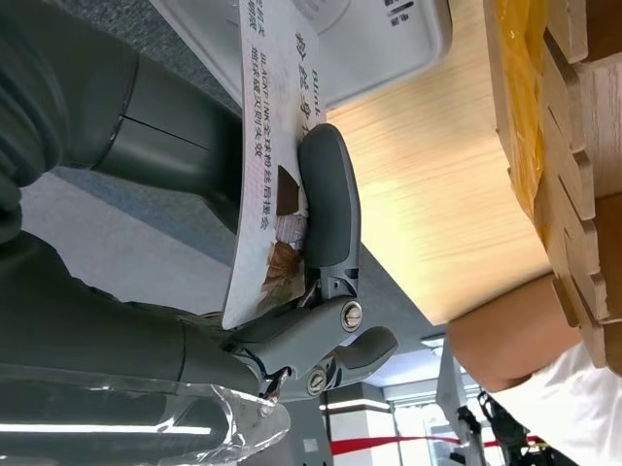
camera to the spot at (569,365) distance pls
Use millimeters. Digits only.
459
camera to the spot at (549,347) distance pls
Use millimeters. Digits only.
463
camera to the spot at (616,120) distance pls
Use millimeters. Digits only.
153
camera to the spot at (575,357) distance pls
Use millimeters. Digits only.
456
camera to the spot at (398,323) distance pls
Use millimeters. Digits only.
3439
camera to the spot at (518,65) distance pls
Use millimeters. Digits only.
139
